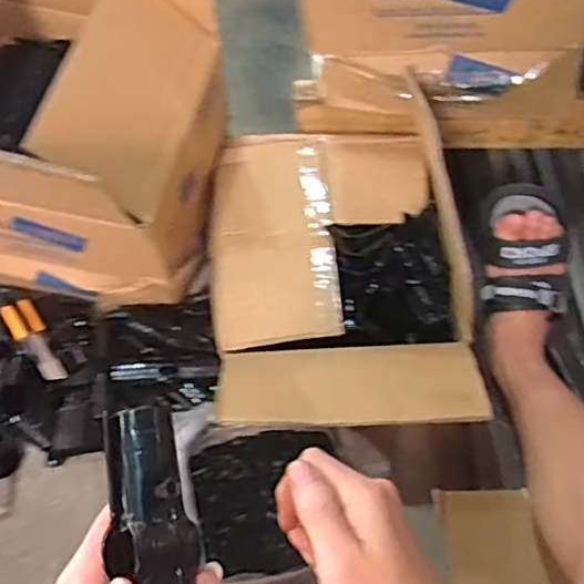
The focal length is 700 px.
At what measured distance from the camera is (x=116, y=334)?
90.7 cm

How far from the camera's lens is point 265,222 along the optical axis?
86.6cm

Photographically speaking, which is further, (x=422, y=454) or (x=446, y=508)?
(x=422, y=454)

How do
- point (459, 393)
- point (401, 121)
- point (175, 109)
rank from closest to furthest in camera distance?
point (459, 393) → point (175, 109) → point (401, 121)

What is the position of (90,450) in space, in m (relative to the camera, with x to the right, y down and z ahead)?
(-0.238, 0.188, 0.848)

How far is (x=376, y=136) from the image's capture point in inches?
36.26

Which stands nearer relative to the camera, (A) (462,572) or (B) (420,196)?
(A) (462,572)

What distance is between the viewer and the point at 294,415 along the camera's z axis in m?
0.661

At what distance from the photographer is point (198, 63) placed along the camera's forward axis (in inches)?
31.75

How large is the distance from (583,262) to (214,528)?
1.888 ft

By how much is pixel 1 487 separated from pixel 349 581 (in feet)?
1.930

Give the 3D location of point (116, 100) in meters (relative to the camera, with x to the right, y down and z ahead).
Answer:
(-0.175, -0.193, 0.721)

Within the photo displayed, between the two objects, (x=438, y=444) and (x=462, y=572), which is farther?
(x=438, y=444)

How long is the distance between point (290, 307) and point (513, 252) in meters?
0.260

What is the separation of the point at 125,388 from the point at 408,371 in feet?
1.176

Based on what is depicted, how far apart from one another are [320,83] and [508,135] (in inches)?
10.81

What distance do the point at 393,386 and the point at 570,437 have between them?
0.577 feet

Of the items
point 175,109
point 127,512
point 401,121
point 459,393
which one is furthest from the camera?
point 401,121

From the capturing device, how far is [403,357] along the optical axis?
2.398ft

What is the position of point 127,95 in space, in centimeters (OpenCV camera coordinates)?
(-16.6, -19.9, 72.9)

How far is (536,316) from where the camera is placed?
0.764 m

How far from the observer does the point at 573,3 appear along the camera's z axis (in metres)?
0.714

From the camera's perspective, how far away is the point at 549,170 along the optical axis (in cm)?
100.7
